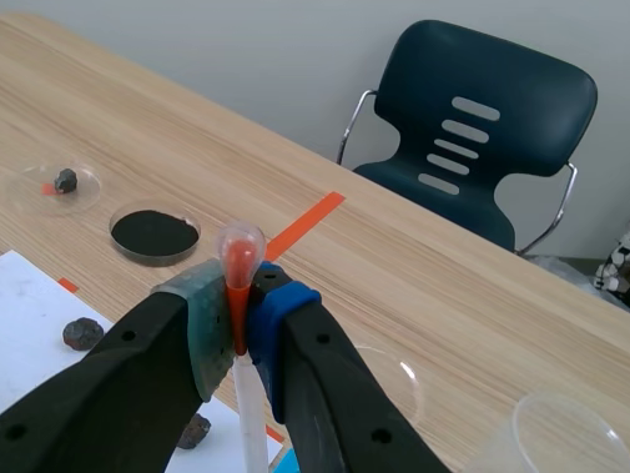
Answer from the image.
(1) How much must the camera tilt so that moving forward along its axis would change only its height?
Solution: 52 degrees.
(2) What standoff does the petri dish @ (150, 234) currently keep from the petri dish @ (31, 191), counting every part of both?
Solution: 3.0 cm.
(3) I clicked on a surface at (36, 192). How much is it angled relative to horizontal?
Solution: 0 degrees.
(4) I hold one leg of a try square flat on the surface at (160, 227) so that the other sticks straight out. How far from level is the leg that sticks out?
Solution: 89 degrees.
